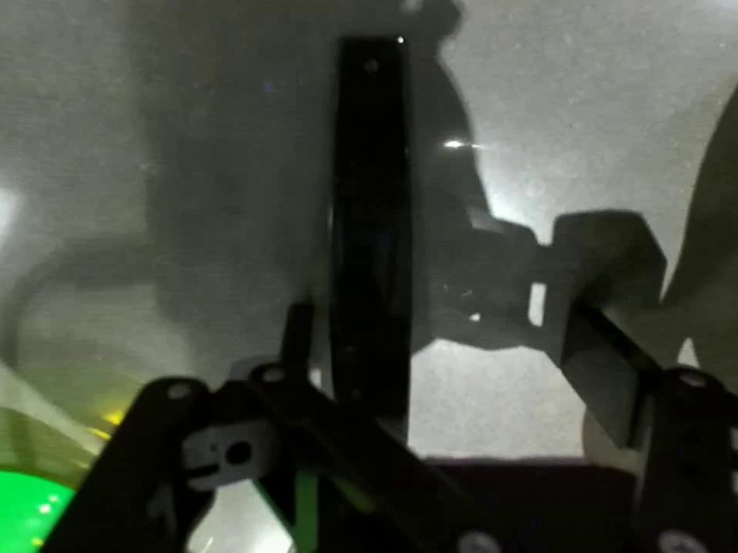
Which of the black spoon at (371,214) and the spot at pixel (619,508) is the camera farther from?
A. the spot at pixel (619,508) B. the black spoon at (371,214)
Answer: B
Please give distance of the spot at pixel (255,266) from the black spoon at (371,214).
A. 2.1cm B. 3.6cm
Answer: B
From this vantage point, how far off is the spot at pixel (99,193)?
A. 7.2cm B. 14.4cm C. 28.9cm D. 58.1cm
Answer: B
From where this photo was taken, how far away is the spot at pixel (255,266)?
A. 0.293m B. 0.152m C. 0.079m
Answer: B
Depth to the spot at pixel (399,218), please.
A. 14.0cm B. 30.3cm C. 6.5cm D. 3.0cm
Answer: A
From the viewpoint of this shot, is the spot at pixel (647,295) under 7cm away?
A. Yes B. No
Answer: B
